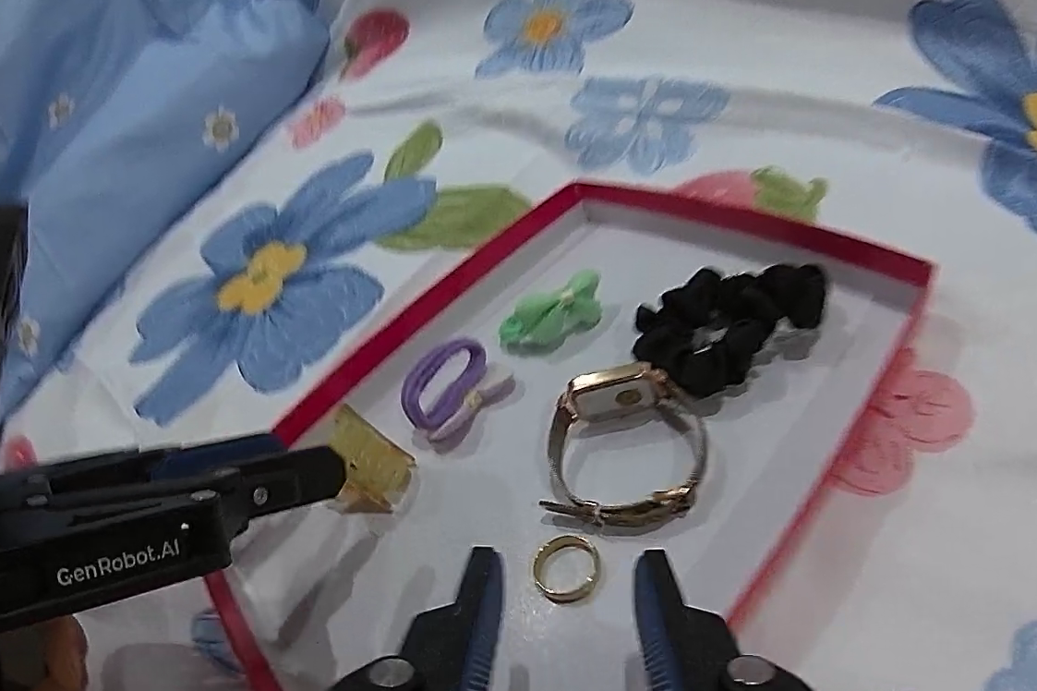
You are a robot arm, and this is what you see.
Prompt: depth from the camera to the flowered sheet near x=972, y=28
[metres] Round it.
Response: around 0.26 metres

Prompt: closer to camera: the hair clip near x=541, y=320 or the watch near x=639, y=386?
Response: the watch

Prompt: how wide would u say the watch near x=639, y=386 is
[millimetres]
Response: around 59 millimetres

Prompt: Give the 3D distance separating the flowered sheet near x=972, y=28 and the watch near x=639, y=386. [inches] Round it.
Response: around 15 inches

